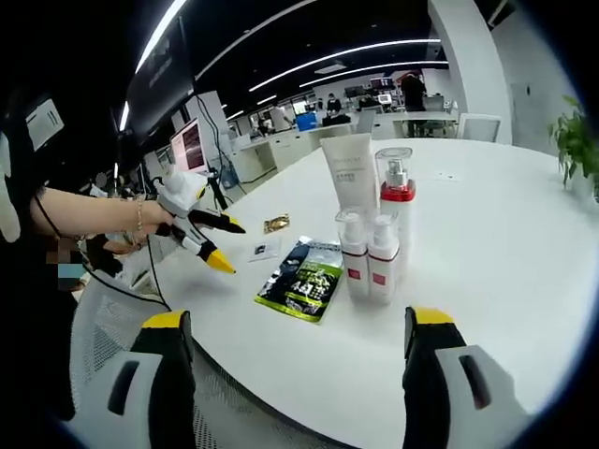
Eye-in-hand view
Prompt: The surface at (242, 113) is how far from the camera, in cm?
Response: 499.5

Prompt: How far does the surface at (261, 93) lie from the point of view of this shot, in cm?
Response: 478.6

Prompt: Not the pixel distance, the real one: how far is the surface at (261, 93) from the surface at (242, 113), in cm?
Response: 83.3

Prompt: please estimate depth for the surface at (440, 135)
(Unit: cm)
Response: 241.5

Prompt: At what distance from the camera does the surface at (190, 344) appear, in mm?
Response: 82

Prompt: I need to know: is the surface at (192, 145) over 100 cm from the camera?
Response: Nope

